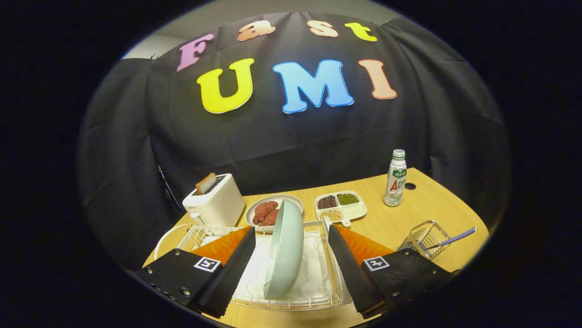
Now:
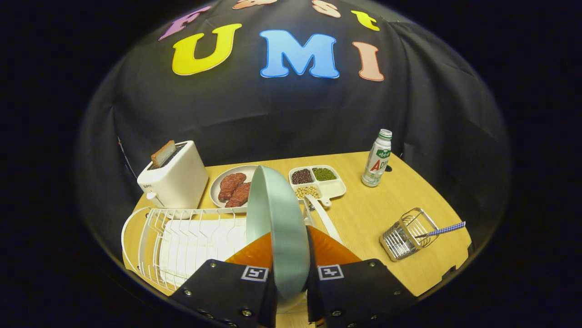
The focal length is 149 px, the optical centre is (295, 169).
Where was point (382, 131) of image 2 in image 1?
[395, 152]
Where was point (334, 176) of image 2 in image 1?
[357, 200]
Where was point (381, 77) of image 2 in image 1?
[394, 94]
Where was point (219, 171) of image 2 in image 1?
[255, 199]
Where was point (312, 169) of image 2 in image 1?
[336, 195]
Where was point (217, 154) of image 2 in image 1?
[252, 185]
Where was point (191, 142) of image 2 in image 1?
[229, 175]
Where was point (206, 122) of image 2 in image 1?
[241, 156]
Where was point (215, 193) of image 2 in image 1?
[250, 217]
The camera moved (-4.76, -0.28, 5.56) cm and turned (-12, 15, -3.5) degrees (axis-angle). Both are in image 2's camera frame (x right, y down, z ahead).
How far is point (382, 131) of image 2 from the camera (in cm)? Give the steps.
Match in image 1: (395, 152)
Lens distortion: too large to triangulate
Depth ≈ 34.6 cm
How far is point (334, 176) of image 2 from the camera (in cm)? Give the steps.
Match in image 1: (357, 200)
Lens distortion: too large to triangulate
Depth ≈ 46.5 cm
